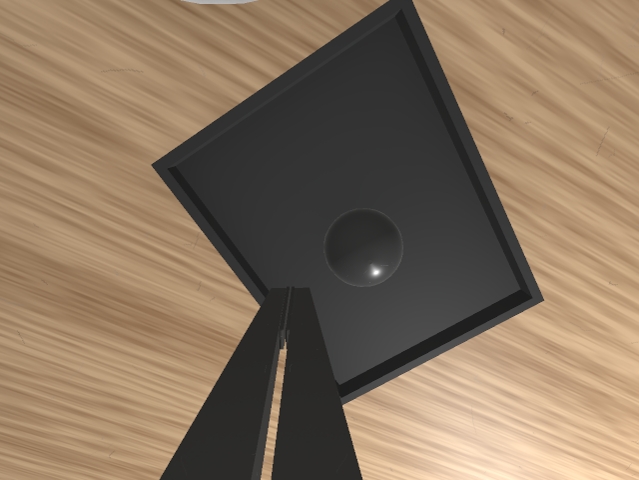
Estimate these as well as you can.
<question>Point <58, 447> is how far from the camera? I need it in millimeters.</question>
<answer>approx. 247 mm</answer>
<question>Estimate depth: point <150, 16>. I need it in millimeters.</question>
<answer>approx. 165 mm</answer>
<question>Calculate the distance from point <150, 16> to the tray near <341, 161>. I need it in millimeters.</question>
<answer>approx. 120 mm</answer>
